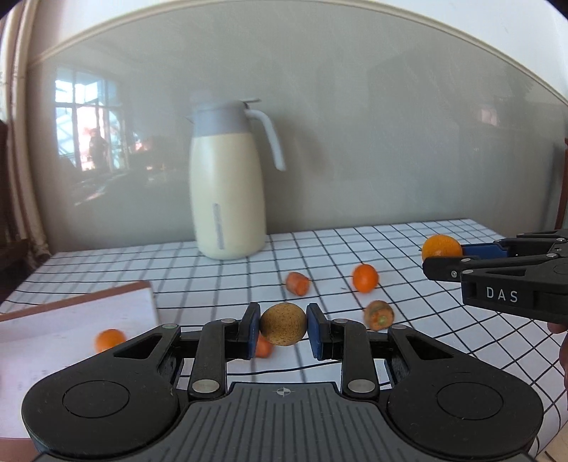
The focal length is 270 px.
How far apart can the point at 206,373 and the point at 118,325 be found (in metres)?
0.303

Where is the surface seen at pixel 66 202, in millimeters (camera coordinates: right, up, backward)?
(-565, 113, -510)

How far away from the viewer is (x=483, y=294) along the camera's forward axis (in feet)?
0.359

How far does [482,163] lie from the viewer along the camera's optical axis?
2.003ft

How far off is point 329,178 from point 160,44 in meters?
0.505

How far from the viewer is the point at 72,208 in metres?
0.519

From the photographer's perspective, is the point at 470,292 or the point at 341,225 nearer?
the point at 470,292

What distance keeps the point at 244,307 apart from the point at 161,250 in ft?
0.912

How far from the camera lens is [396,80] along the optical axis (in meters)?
0.505

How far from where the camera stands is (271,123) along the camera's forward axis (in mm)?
409

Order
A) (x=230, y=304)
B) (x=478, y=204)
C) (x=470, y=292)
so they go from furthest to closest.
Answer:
(x=478, y=204)
(x=230, y=304)
(x=470, y=292)

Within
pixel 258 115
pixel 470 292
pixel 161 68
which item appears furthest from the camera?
pixel 161 68

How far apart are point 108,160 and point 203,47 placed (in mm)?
332

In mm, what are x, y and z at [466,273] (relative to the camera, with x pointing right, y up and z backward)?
(101, -15, -122)

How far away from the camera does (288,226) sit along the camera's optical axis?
611mm

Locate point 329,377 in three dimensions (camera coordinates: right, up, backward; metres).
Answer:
(0.044, -0.126, -0.231)

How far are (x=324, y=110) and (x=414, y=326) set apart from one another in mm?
464

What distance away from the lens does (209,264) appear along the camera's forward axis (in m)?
0.456

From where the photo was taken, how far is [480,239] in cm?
50.6

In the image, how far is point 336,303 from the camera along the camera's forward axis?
345 mm

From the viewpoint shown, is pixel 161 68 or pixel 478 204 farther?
pixel 478 204

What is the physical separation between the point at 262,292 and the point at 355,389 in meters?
0.322

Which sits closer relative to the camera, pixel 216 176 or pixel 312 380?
pixel 312 380
